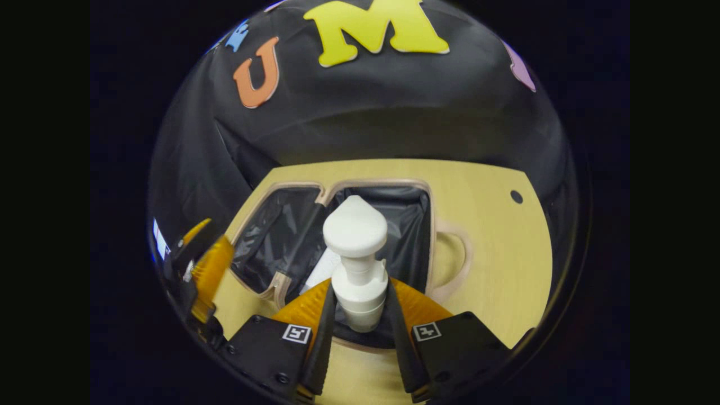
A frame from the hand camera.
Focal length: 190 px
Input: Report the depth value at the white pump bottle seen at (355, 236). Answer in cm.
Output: 8.8 cm.
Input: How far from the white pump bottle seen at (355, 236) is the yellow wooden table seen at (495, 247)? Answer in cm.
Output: 35.9 cm.
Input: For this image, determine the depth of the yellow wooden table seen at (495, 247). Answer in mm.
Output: 299 mm.
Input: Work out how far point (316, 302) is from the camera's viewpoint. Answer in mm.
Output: 105 mm.
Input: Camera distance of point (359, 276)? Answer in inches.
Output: 4.2 in.
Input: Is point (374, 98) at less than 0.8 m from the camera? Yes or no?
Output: Yes.
